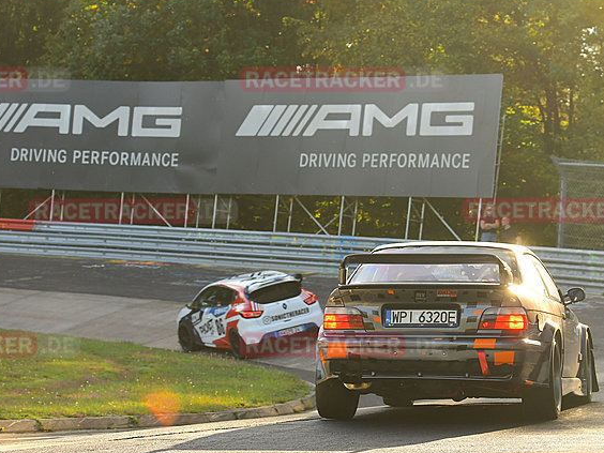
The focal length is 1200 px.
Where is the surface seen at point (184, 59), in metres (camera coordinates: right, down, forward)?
(-4.20, -5.98, 43.30)

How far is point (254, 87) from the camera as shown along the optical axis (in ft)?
116

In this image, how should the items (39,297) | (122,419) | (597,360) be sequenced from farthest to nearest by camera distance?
(39,297)
(597,360)
(122,419)

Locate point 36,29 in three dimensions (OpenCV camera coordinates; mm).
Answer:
(-10941, -8139, 50164)

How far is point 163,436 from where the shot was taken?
10.1m

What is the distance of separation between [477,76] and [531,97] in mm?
14501

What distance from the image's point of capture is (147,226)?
34.6m

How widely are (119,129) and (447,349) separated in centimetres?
2854

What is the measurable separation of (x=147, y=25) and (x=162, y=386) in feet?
99.1

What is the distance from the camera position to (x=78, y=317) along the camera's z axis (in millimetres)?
23912

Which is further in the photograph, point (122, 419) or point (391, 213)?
point (391, 213)

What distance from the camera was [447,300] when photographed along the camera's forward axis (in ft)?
32.4

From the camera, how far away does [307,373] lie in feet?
59.4

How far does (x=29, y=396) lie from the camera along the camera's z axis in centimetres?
1358

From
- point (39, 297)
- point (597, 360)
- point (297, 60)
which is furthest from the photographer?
point (297, 60)

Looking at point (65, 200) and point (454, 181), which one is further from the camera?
point (65, 200)

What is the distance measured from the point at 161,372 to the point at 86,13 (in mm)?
32831

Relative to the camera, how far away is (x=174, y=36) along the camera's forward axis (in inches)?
1722

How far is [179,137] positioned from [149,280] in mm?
7566

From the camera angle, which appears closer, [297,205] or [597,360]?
[597,360]

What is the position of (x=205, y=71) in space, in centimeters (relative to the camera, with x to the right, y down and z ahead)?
(-355, -569, 4427)

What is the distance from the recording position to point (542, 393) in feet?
33.3

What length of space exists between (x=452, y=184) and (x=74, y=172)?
488 inches
